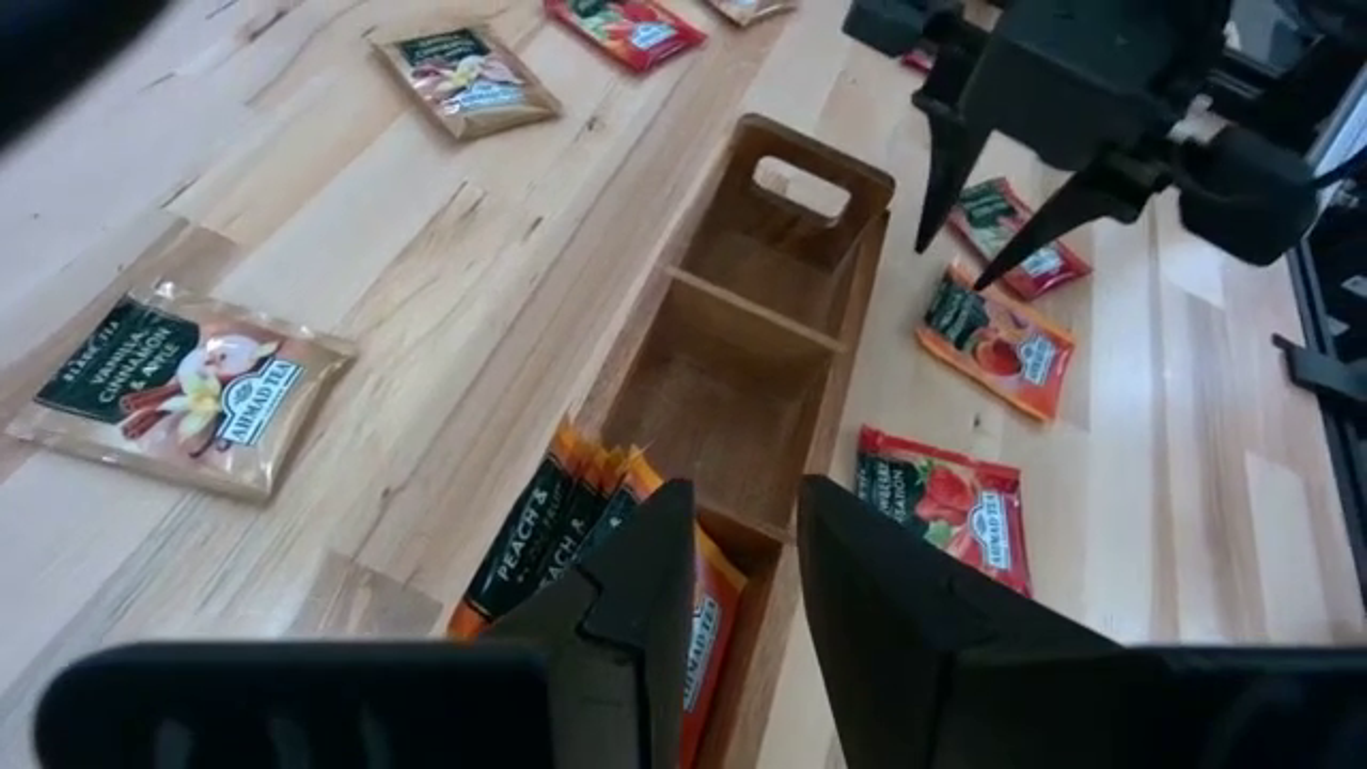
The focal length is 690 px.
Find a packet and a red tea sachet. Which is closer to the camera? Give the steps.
Packet: at (182, 396), depth ≈ 22.1 cm
Red tea sachet: at (932, 488), depth ≈ 28.1 cm
Depths: 22.1 < 28.1
Closer: packet
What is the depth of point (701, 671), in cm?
19.2
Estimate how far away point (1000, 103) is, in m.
0.225
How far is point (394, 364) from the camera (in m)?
0.251
